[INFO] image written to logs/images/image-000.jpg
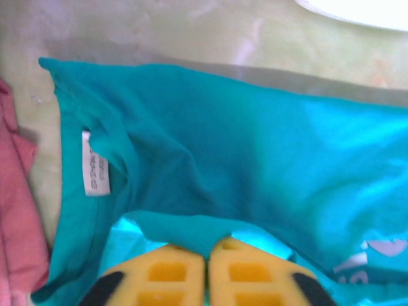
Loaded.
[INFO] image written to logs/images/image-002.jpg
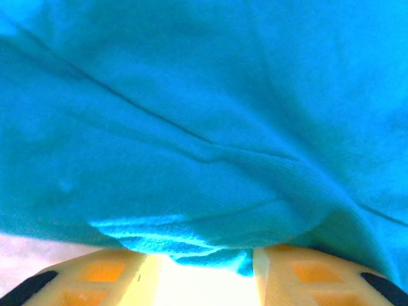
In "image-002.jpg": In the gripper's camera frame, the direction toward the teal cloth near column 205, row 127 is up.
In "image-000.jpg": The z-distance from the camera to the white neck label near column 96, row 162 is 16.3 cm.
